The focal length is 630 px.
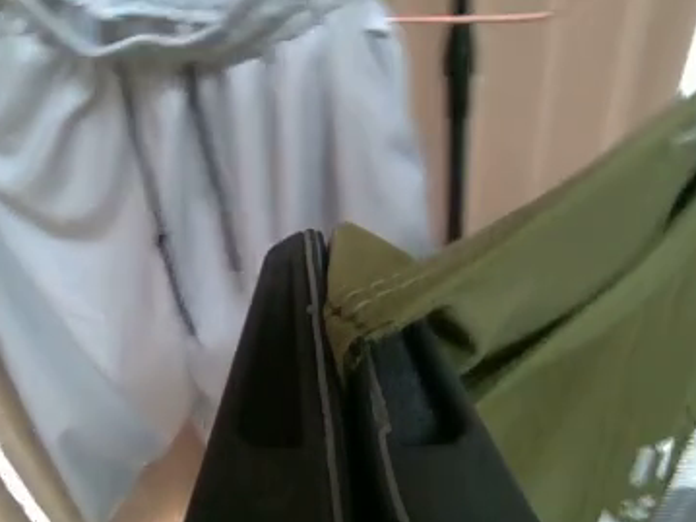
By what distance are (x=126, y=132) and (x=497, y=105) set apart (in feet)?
2.293

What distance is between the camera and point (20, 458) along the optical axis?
27.21 inches

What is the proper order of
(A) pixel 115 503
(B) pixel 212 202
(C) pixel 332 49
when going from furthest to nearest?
(A) pixel 115 503 > (B) pixel 212 202 > (C) pixel 332 49

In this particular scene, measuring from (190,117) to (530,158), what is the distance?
829 mm

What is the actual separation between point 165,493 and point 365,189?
72.9cm

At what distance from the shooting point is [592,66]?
3.555 feet

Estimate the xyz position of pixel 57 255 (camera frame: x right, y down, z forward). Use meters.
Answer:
(-0.250, -0.005, 0.525)

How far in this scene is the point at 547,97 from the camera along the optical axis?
105.2cm

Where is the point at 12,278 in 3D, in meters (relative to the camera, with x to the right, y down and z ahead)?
(-0.307, 0.016, 0.553)

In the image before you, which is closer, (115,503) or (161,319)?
(161,319)

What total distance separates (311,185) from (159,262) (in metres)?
0.147

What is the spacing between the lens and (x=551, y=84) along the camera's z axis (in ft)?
3.419

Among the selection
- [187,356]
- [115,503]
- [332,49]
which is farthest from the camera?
[115,503]

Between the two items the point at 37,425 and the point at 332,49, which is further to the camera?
the point at 37,425

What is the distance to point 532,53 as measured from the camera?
0.975 meters

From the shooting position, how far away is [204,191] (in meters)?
0.412

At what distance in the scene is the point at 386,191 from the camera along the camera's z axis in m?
0.358

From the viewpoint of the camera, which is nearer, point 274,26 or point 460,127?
point 274,26

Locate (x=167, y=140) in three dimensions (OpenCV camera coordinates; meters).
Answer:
(-0.112, -0.075, 0.388)

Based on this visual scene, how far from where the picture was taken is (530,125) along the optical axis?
41.76 inches

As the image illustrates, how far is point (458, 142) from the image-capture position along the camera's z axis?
26.01 inches

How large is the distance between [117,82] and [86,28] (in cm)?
3.5

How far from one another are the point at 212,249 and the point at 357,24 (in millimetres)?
192
